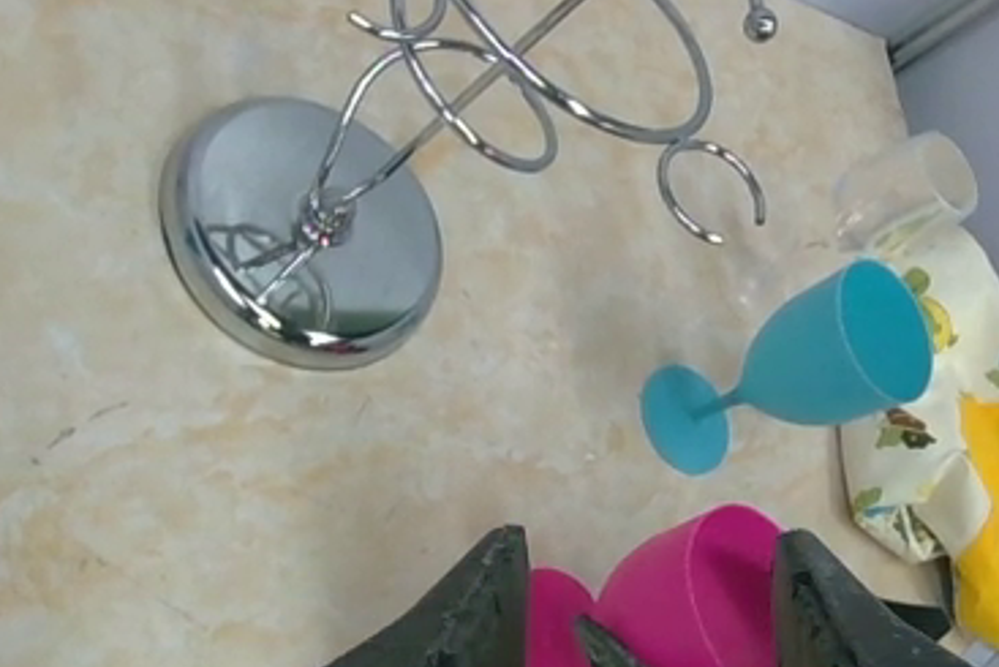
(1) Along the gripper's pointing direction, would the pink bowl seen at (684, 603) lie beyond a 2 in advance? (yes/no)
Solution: yes
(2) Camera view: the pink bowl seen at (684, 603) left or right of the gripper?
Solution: right
